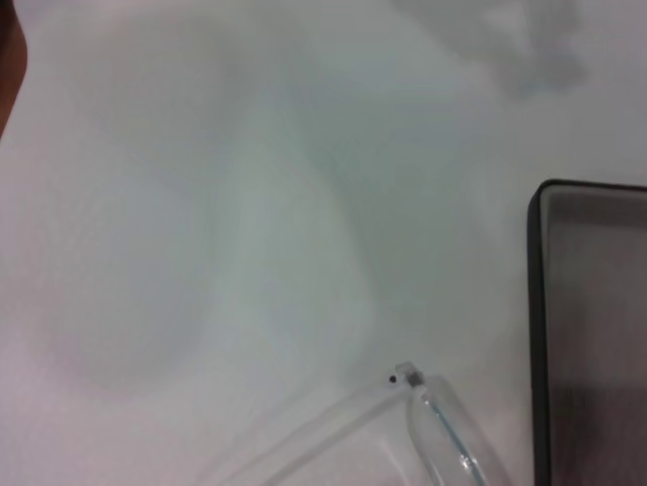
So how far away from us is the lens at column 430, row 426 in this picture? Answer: 21.4 cm.
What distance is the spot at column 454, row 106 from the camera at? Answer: 25.9 cm.
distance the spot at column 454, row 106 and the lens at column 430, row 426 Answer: 13.1 cm.
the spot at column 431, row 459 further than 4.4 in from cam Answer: Yes.
